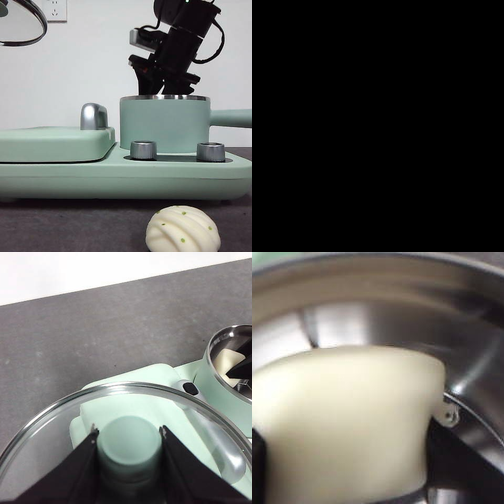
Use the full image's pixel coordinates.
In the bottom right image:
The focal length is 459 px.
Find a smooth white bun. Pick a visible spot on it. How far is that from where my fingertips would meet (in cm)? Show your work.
Where the fingertips would meet: at (348, 433), depth ≈ 12.3 cm
Smooth white bun: at (342, 428), depth ≈ 9.8 cm
Forward = object depth - fingertip depth = 9.8 - 12.3 = -2.5 cm
Right of the fingertips ≈ -0.2 cm
Down from the fingertips ≈ -0.7 cm
Total distance = sqrt(forward^2 + right^2 + down^2) = sqrt((-2.5)^2 + (-0.2)^2 + (-0.7)^2) = 2.6 cm
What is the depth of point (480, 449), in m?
0.130
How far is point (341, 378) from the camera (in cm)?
10.0
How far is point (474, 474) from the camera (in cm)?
8.9
